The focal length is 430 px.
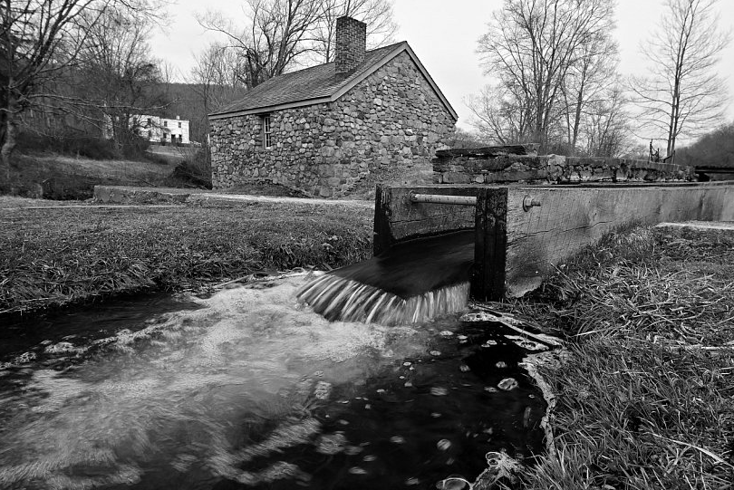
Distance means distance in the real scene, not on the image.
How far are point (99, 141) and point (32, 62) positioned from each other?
9.01 meters

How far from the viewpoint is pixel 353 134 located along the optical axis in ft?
45.3

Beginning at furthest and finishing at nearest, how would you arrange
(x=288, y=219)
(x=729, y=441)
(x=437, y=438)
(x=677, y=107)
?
(x=677, y=107), (x=288, y=219), (x=437, y=438), (x=729, y=441)

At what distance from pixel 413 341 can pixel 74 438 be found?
6.37ft

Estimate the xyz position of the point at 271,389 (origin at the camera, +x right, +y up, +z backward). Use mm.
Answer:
(-536, -810, -2401)

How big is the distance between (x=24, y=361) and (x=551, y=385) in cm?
309

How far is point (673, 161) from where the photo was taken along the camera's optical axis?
24996mm

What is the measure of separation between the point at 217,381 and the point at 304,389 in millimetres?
524

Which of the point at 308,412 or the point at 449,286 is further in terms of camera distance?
the point at 449,286

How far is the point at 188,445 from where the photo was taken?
6.31 feet

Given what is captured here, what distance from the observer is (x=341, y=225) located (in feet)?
19.7

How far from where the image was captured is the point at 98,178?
19032 mm

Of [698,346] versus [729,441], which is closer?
[729,441]

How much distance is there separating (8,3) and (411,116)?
14351mm

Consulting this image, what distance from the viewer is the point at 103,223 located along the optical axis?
19.5 feet

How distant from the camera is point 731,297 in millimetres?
2566

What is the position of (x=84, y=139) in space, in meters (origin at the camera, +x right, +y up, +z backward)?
(-15.81, 5.89, -24.27)

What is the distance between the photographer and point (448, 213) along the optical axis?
16.9 ft

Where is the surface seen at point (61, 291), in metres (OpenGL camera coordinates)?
(-2.55, -0.39, -3.61)

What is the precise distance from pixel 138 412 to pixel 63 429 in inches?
12.0

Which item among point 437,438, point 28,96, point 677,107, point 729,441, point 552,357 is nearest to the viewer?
point 729,441

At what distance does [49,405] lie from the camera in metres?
2.20

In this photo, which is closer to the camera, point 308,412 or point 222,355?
point 308,412
